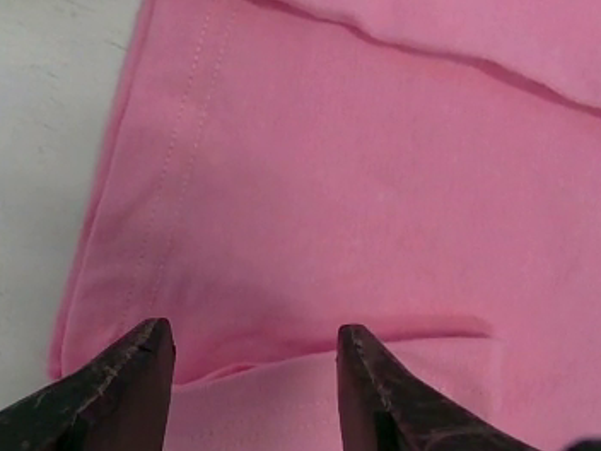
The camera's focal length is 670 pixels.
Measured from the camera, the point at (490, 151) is 7.8 inches away.
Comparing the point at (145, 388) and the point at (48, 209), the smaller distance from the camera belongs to the point at (145, 388).
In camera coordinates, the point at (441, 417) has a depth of 3.6 inches.
